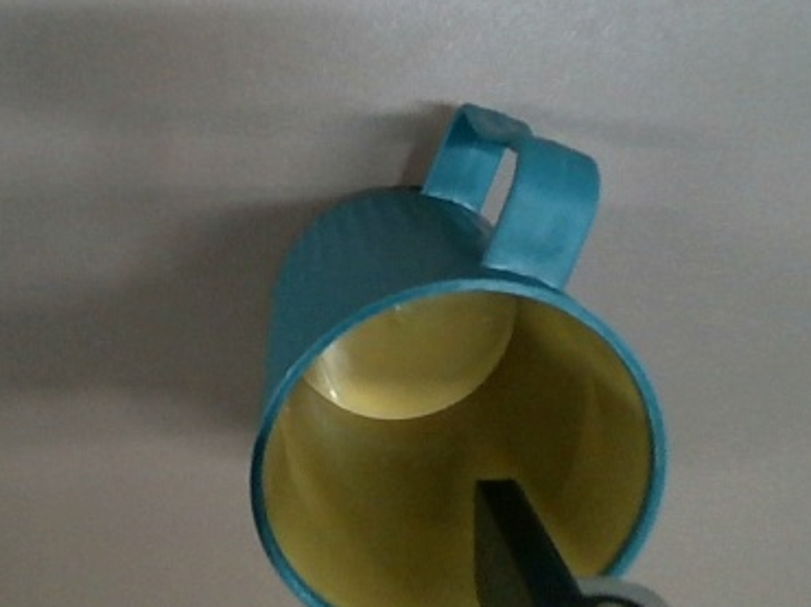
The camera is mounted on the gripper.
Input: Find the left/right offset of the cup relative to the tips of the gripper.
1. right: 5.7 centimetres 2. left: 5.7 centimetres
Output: 1
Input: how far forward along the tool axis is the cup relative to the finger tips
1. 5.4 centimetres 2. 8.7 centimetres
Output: 2
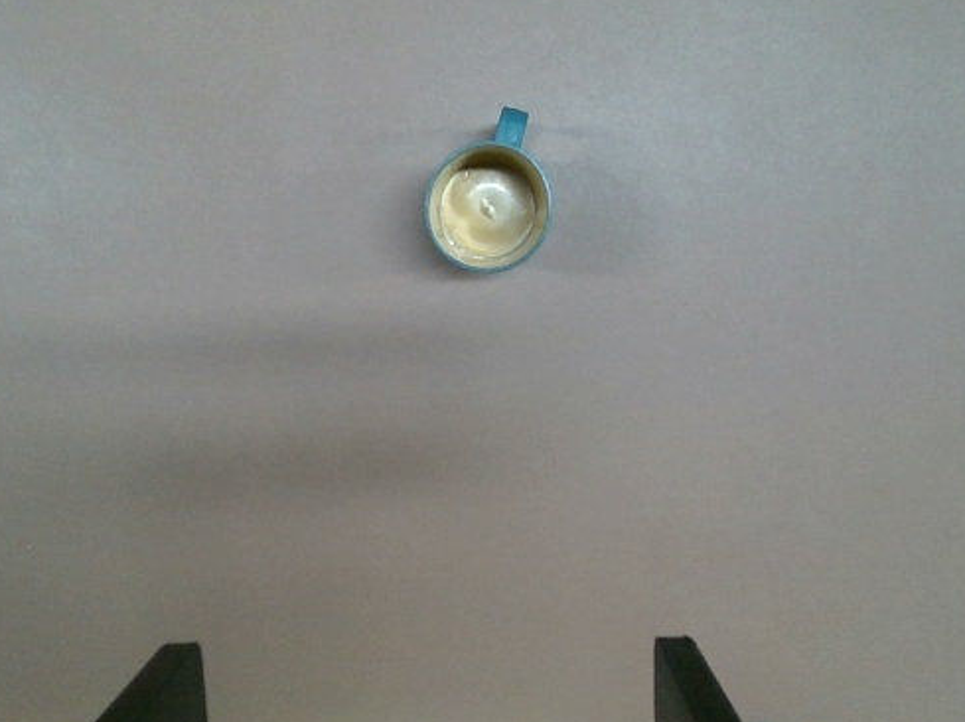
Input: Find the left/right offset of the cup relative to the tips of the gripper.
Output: right: 1.6 centimetres
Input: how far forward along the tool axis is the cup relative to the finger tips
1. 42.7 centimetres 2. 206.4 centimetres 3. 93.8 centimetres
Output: 1
